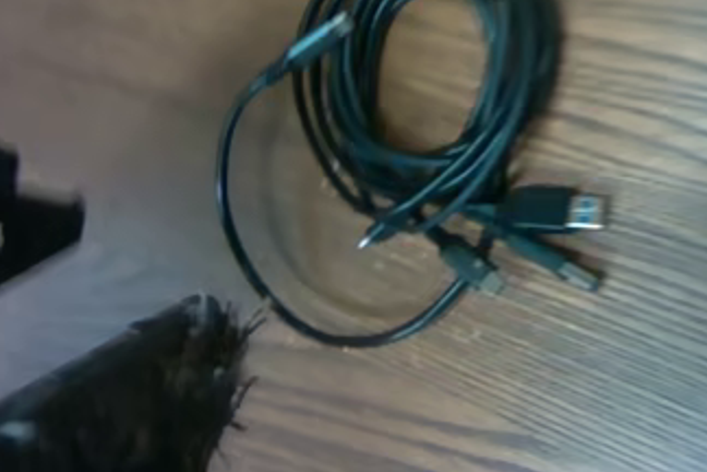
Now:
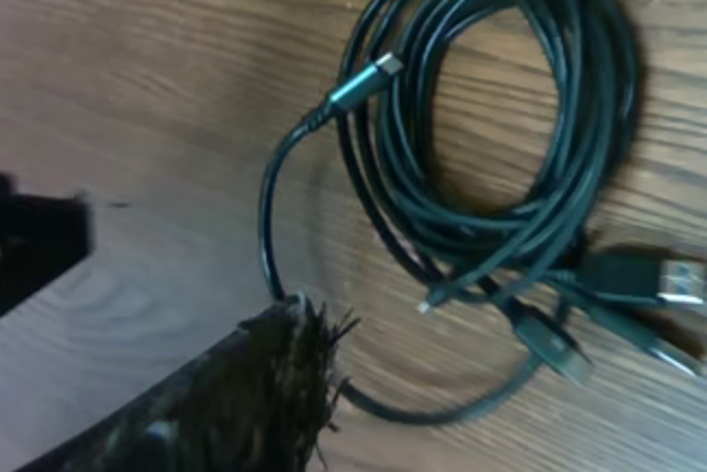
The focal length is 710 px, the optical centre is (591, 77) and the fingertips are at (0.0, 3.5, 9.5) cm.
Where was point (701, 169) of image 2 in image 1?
[607, 119]
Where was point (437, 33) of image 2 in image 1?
[385, 2]
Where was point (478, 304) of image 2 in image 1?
[410, 233]
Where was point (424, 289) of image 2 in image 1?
[363, 223]
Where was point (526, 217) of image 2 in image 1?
[454, 157]
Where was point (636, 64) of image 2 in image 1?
[555, 30]
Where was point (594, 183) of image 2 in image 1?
[512, 129]
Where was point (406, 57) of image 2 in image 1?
[357, 22]
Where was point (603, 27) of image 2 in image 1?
out of view
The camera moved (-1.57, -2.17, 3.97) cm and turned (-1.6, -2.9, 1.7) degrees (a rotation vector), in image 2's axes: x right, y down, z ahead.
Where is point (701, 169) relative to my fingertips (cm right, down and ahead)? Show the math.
In image 1: (607, 119)
Lens distortion: small
Without the rotation = (607, 119) rotated by (1.6, 2.9, -1.7) degrees = (644, 98)
Shift in y = 98 - 169 = -71 px
Pixels from centre = 98 - 77 = 21 px
Depth = (focal length * move down - pixels from centre * move ahead) / shift = (710 * (-2.17) - 21 * 3.97) / (-71) = (-1540.7 - 83.37) / (-71) = -1624.07 / (-71) = 22.9 cm
Right of the camera = (x - centre x) * depth / focal length = (701 - 591) * 22.9 / 710 = 3.5 cm
Down from the camera = (y - centre y) * depth / focal length = (169 - 77) * 22.9 / 710 = 3.0 cm
Offset = (right, down, depth) - fingertips = (3.5, 3.0, 22.9) - (0.0, 3.5, 9.5) = (3.5, -0.5, 13.4) cm
Would closing now pinch that exact spot? no
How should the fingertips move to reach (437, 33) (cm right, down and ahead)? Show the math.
In image 1: (385, 2)
Lens distortion: small
Without the rotation = (385, 2) rotated by (1.6, 2.9, -1.7) degrees = (420, -11)
Shift in y = -11 - 33 = -44 px
Pixels from centre = -11 - 77 = -88 px
Depth = (focal length * move down - pixels from centre * move ahead) / shift = (710 * (-2.17) - (-88) * 3.97) / (-44) = (-1540.7 - (-349.36)) / (-44) = -1191.34 / (-44) = 27.1 cm
Right of the camera = (x - centre x) * depth / focal length = (437 - 591) * 27.1 / 710 = -5.9 cm
Down from the camera = (y - centre y) * depth / focal length = (33 - 77) * 27.1 / 710 = -1.7 cm
Offset = (right, down, depth) - fingertips = (-5.9, -1.7, 27.1) - (0.0, 3.5, 9.5) = (-5.9, -5.2, 17.6) cm
Would closing now pinch that exact spot? no
